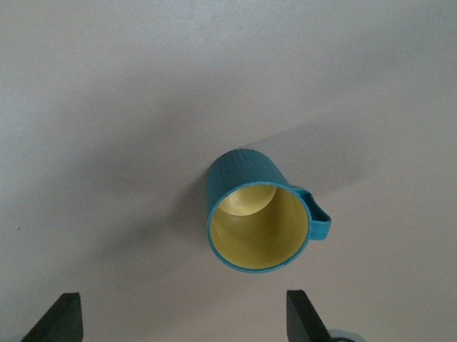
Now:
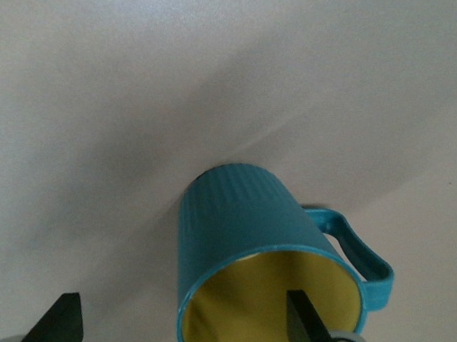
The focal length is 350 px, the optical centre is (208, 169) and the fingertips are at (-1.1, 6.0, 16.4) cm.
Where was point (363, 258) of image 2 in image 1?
[316, 213]
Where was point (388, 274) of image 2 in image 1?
[328, 220]
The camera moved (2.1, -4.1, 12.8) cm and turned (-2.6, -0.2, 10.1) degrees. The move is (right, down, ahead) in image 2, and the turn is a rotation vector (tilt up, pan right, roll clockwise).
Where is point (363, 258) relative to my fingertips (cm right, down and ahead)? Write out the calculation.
Match in image 1: (316, 213)
Lens distortion: small
Without the rotation = (316, 213) rotated by (2.6, 0.2, -10.1) degrees = (322, 177)
Shift in y = 177 - 258 = -81 px
Pixels from centre = 177 - 169 = 8 px
Depth = (focal length × move down - pixels from centre × move ahead) / shift = (350 × (-4.1) - 8 × 12.8) / (-81) = (-1435 - 102.4) / (-81) = -1537.4 / (-81) = 19.0 cm
Right of the camera = (x - centre x) × depth / focal length = (363 - 208) × 19.0 / 350 = 8.4 cm
Down from the camera = (y - centre y) × depth / focal length = (258 - 169) × 19.0 / 350 = 4.8 cm
Offset = (right, down, depth) - fingertips = (8.4, 4.8, 19.0) - (-1.1, 6.0, 16.4) = (9.5, -1.2, 2.6) cm
Between the fingers? no
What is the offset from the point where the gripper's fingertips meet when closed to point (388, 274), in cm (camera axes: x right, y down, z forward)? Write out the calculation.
Match in image 1: (328, 220)
Lens distortion: small
Without the rotation = (328, 220) rotated by (2.6, 0.2, -10.1) degrees = (335, 182)
Shift in y = 182 - 274 = -92 px
Pixels from centre = 182 - 169 = 13 px
Depth = (focal length × move down - pixels from centre × move ahead) / shift = (350 × (-4.1) - 13 × 12.8) / (-92) = (-1435 - 166.4) / (-92) = -1601.4 / (-92) = 17.4 cm
Right of the camera = (x - centre x) × depth / focal length = (388 - 208) × 17.4 / 350 = 8.9 cm
Down from the camera = (y - centre y) × depth / focal length = (274 - 169) × 17.4 / 350 = 5.2 cm
Offset = (right, down, depth) - fingertips = (8.9, 5.2, 17.4) - (-1.1, 6.0, 16.4) = (10.0, -0.8, 1.0) cm
Between the fingers? no
